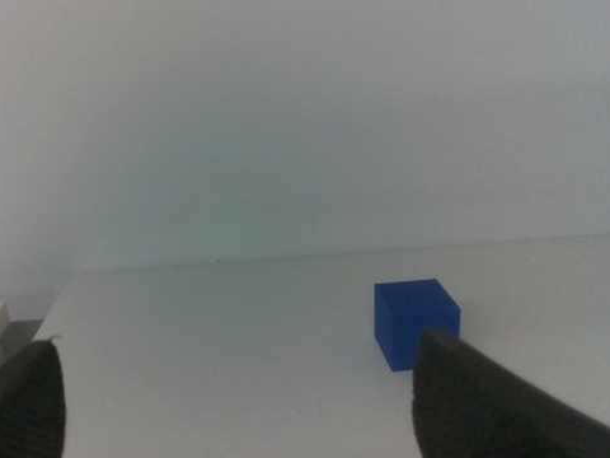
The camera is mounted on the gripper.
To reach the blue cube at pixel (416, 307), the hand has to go right.
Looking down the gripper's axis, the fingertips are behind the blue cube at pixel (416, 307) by 11.2 inches.
